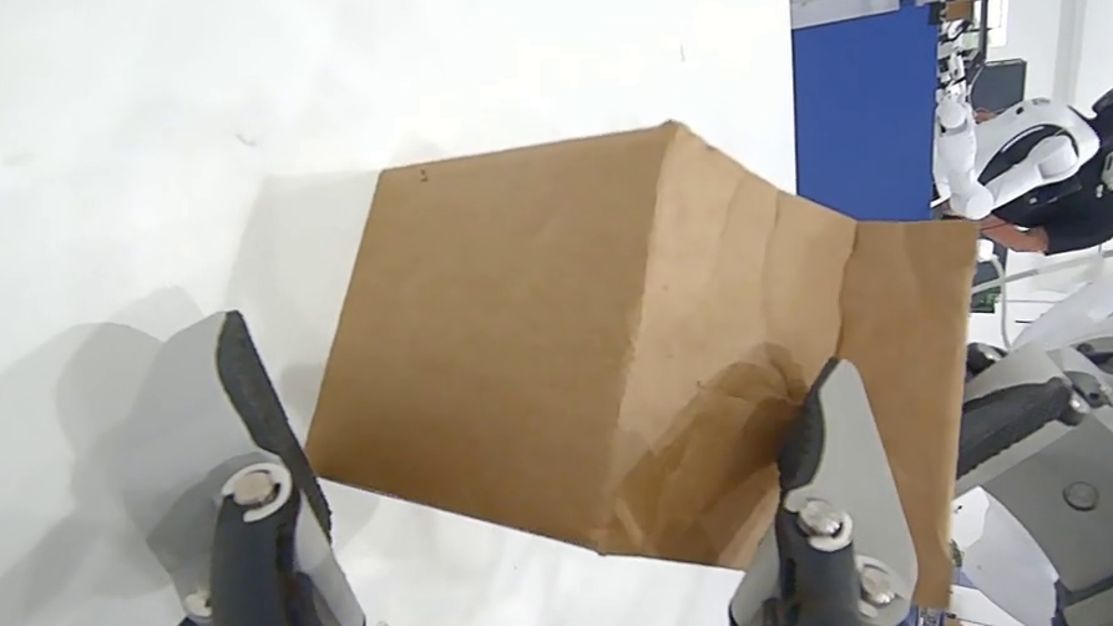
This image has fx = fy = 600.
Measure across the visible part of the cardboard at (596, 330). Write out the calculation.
Actual size ≈ 14.6 cm
Edges: (349, 290), (960, 391)
Size in the image = √((960 − 349)² + (391 − 290)²) = 619 px
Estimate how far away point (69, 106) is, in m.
0.097
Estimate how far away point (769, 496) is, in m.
0.123
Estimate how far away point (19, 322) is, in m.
0.093
